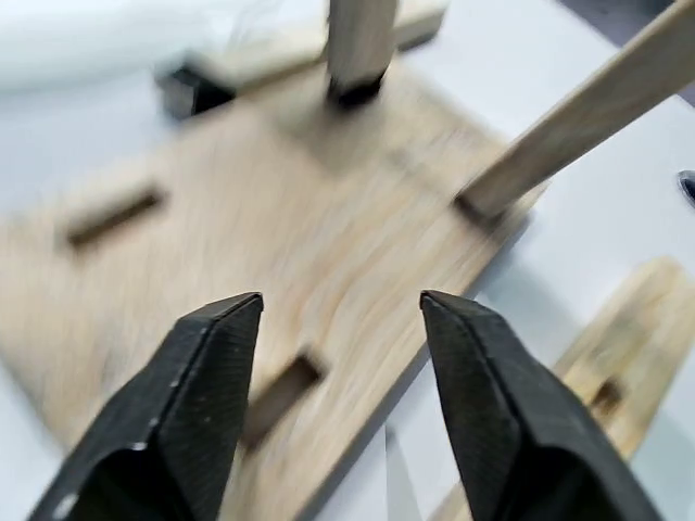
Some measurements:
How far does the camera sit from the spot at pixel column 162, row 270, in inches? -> Roughly 5.1 inches from the viewpoint.
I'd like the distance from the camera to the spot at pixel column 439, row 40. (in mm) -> Roughly 296 millimetres.
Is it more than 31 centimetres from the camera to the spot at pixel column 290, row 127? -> no
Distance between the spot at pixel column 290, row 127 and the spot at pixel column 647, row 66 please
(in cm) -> Approximately 14.7 centimetres.
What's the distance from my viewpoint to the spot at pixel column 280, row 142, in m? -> Looks like 0.173 metres.
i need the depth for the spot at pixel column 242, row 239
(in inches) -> Somewhere near 5.6 inches.
